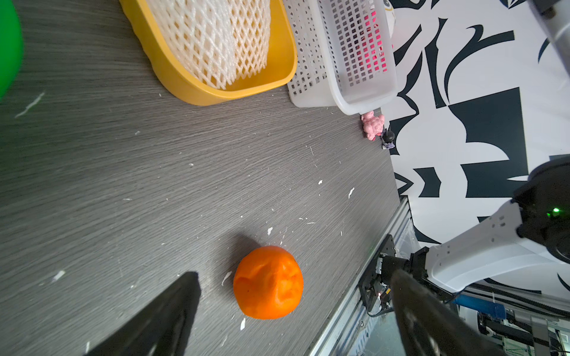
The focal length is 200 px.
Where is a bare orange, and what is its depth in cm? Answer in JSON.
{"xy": [268, 278], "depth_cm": 20.3}
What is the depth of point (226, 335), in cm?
22.4
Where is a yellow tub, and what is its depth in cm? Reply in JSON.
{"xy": [187, 88], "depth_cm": 17.0}
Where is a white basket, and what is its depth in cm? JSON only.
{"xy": [339, 28], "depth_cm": 42.4}
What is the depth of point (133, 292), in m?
0.17
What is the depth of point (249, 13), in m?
0.20
